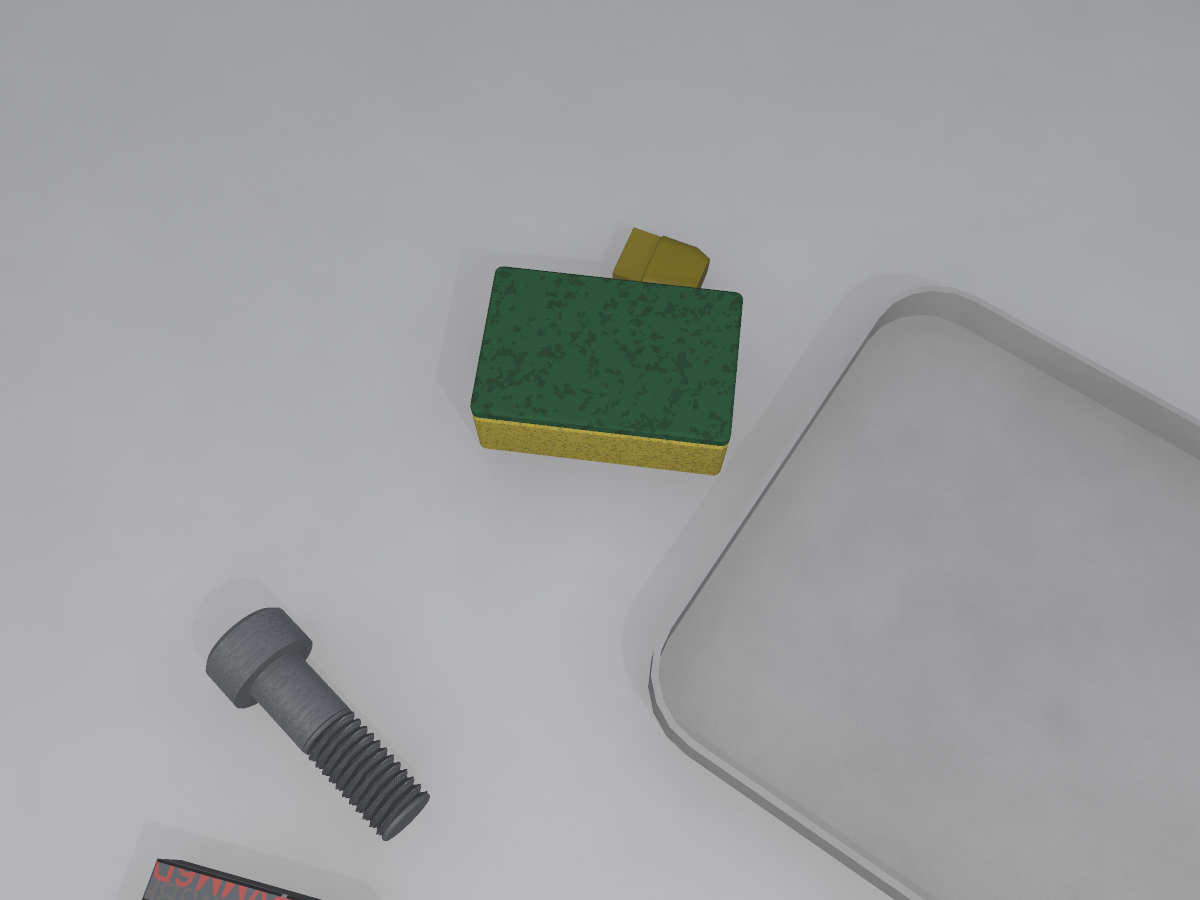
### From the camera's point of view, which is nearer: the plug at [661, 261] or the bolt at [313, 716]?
The bolt.

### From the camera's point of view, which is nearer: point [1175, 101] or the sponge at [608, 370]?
The sponge at [608, 370].

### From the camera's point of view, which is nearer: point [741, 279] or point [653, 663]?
Point [653, 663].

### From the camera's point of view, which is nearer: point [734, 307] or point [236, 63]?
Point [734, 307].

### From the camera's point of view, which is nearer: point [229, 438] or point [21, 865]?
Point [21, 865].

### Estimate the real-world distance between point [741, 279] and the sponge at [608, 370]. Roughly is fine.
9 cm.

